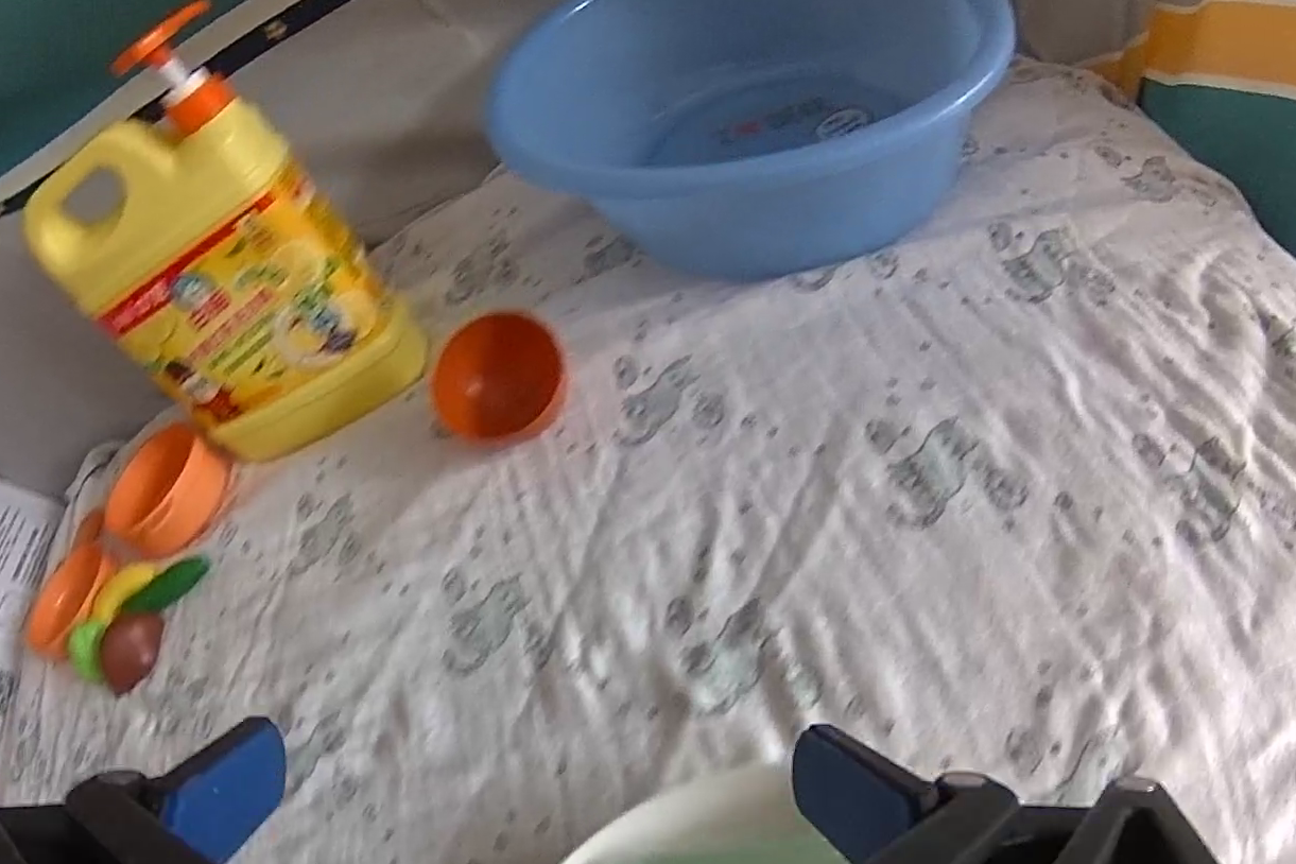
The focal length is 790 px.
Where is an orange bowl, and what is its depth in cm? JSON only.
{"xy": [497, 386], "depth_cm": 38.0}
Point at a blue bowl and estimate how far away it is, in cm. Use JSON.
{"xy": [762, 100], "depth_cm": 42.8}
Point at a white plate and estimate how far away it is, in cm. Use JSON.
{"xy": [745, 804], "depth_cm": 21.8}
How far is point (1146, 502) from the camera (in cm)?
21.6
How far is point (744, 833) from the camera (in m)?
0.215
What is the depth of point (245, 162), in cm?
33.9
